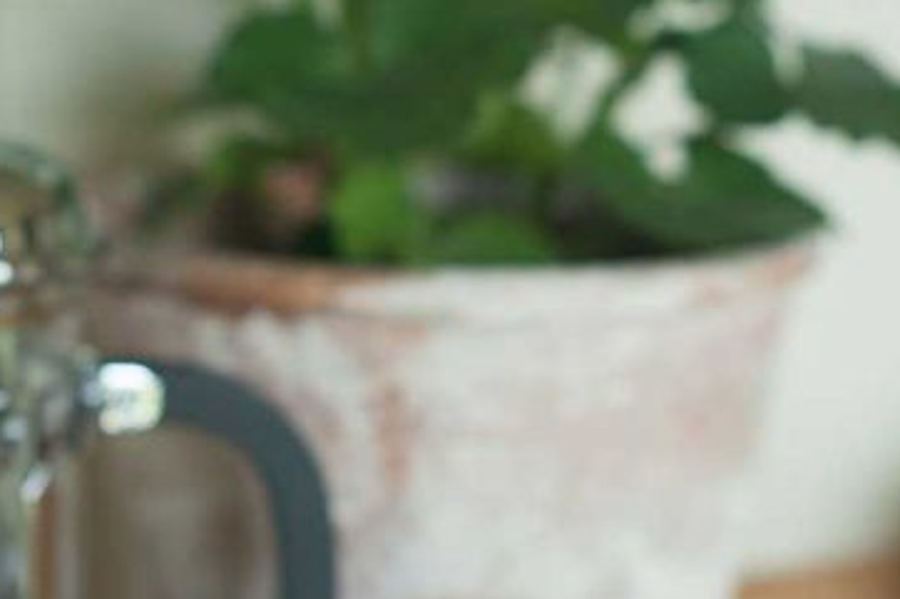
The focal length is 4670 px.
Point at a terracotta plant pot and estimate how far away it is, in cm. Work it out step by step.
Location: (466, 515)
Edges: (123, 520), (734, 505)
Apparent size = sqrt((734 - 123)^2 + (520 - 505)^2) = 611 px
Physical size: about 17.2 cm
Depth = focal length * physical size / apparent size = 4670 * 17.2 / 611 = 131.5 cm
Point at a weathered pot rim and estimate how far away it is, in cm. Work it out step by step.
Location: (441, 287)
Edges: (108, 282), (814, 262)
Apparent size = sqrt((814 - 108)^2 + (282 - 262)^2) = 706 px
Physical size: about 19.4 cm
Depth = focal length * physical size / apparent size = 4670 * 19.4 / 706 = 128.3 cm
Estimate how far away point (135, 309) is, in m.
1.320
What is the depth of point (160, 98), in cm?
142.6
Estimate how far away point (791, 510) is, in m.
1.606
